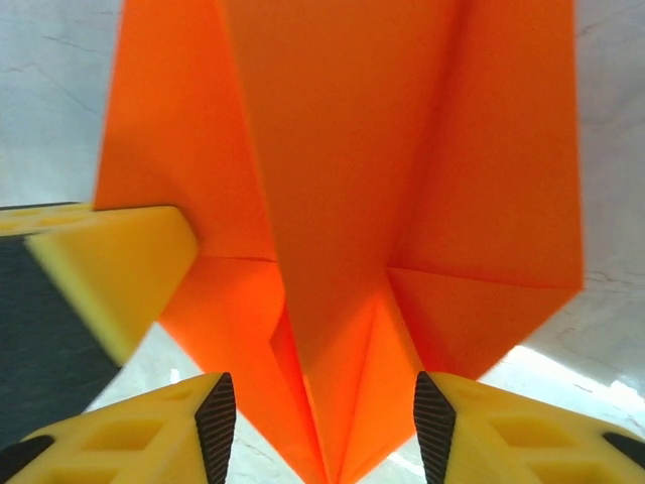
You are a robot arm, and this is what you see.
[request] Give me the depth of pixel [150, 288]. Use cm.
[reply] 9.9 centimetres
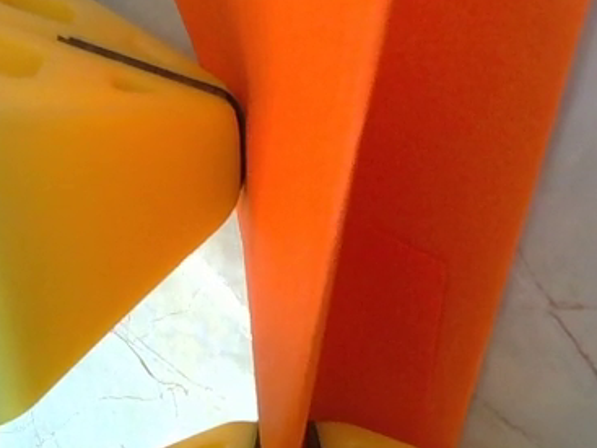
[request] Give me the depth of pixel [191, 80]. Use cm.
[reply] 7.7 centimetres
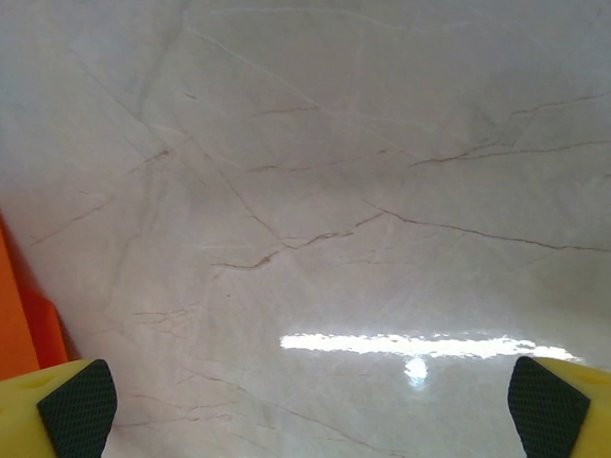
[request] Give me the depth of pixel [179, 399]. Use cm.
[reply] 18.2 centimetres
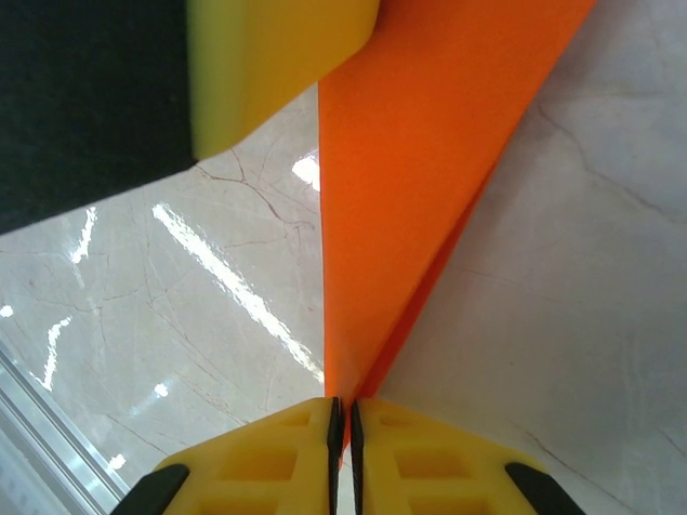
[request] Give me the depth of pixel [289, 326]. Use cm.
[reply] 10.4 centimetres
